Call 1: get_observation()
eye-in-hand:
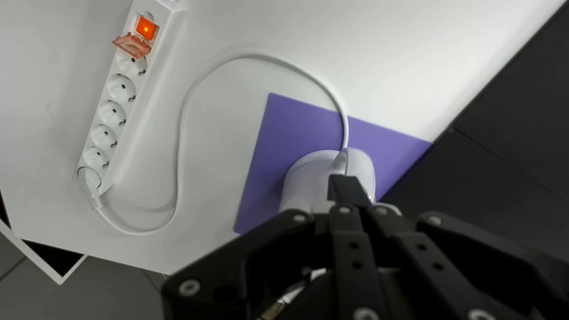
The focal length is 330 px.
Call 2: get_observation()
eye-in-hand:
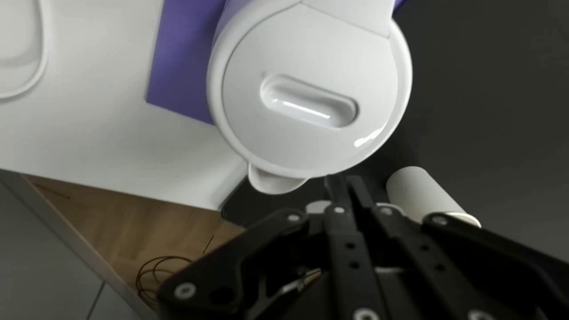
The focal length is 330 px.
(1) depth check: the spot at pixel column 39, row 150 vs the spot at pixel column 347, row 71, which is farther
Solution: the spot at pixel column 39, row 150
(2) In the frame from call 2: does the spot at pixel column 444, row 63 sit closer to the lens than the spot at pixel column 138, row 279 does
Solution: yes
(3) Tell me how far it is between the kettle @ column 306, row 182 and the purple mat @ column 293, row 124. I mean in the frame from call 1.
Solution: 9.6 cm
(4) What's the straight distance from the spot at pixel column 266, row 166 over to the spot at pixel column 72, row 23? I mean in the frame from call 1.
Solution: 32.1 cm
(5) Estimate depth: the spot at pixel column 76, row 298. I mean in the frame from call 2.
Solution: 121.3 cm
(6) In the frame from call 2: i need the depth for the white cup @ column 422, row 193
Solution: 38.0 cm
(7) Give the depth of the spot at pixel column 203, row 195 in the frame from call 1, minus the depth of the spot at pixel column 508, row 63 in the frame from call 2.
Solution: 17.0 cm
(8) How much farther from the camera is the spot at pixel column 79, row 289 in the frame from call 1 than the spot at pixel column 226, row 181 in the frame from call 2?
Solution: 65.8 cm
